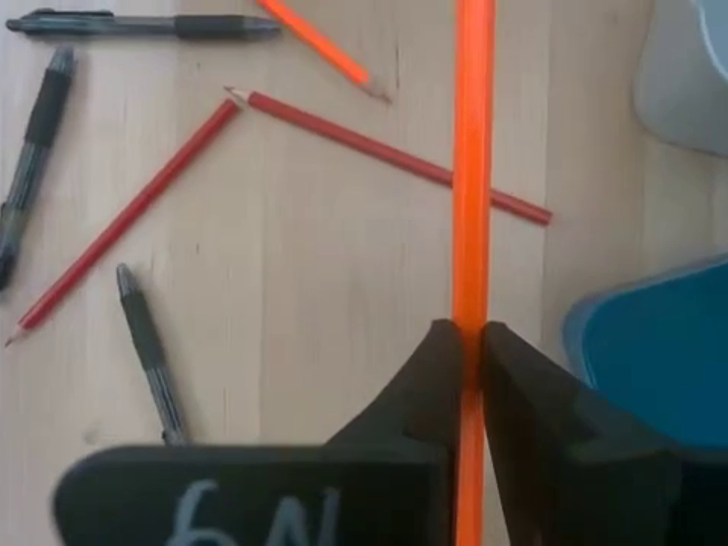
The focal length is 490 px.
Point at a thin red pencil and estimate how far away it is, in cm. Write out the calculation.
Pixel: (226, 111)
Edges: (10, 344), (234, 103)
Span in the image = √((234 - 10)² + (344 - 103)²) = 329 px
True span ≈ 17.5 cm
Distance = focal length · true span / span in the image = 490 · 17.5 / 329 = 26.1 cm
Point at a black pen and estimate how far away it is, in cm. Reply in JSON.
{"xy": [173, 28], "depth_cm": 24.6}
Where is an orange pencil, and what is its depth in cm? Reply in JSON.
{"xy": [466, 241], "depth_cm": 10.2}
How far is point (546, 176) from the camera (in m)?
0.24
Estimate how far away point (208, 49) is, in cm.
25.0
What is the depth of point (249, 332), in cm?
25.1
